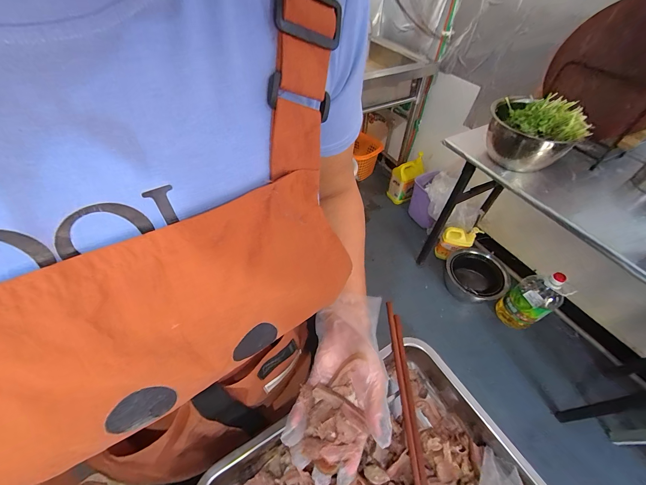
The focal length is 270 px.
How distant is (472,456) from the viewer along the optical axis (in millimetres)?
335

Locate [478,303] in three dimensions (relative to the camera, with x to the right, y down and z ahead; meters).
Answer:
(0.791, 0.309, 1.381)

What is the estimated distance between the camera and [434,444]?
0.328 metres

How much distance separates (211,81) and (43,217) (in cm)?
9.6

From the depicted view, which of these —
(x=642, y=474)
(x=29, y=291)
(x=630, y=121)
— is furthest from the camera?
(x=642, y=474)

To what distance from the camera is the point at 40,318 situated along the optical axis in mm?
115

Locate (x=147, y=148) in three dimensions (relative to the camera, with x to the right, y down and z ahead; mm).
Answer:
(-83, -45, 129)

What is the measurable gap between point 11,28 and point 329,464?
0.362m

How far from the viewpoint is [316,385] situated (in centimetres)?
31.9

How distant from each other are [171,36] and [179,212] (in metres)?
0.080

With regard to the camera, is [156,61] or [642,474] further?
[642,474]

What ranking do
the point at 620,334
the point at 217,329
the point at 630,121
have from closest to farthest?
the point at 217,329
the point at 630,121
the point at 620,334

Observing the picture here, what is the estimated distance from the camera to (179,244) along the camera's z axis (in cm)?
14.1

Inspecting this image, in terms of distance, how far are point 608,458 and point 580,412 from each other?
15.1 cm

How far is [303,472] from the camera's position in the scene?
1.032 feet

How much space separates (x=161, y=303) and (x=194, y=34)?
132 mm

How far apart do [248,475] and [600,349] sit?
5.642ft

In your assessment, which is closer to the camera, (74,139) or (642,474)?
(74,139)

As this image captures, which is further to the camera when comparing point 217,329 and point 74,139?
point 217,329

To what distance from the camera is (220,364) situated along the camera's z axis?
0.168m

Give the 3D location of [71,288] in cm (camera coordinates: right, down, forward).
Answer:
(-11.1, 2.0, 12.0)

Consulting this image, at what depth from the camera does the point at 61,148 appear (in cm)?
11.4

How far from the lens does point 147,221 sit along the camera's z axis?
135 mm
